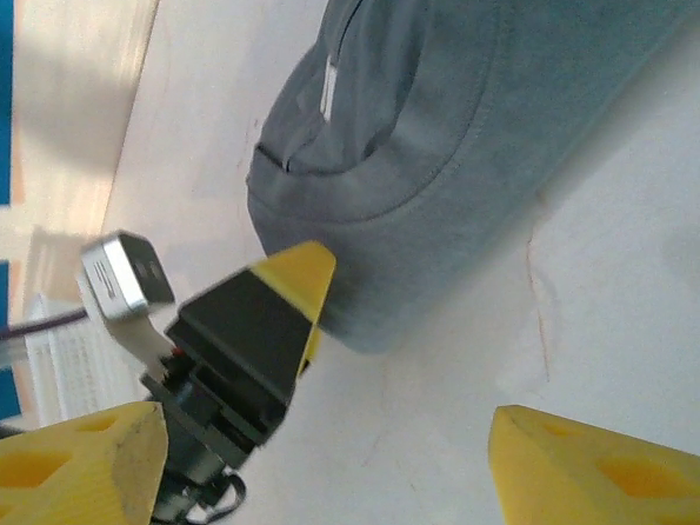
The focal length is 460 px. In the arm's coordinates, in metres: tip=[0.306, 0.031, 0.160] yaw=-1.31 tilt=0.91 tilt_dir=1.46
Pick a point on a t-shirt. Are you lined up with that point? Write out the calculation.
T-shirt: pixel (453, 154)
Going straight down, the gripper lands at: (604, 303)
Gap right in the picture ≈ -0.046 m
Gap up in the picture ≈ 0.059 m
Picture right, in the arm's axes = (cos(yaw), sin(yaw)) = (cos(-1.31), sin(-1.31)) = (0.258, -0.966)
Picture up, in the arm's axes = (-sin(yaw), cos(yaw)) = (0.966, 0.258)
Move = gap right × picture right + gap up × picture up = -0.046 × (0.258, -0.966) + 0.059 × (0.966, 0.258) = (0.045, 0.060) m
Target = tip + move = (0.306, 0.031) + (0.045, 0.060) = (0.351, 0.091) m
Length of the move = √(0.045² + 0.060²) = 0.075 m
Lined up (within 0.02 m)? 0.075 ≥ 0.02, so no
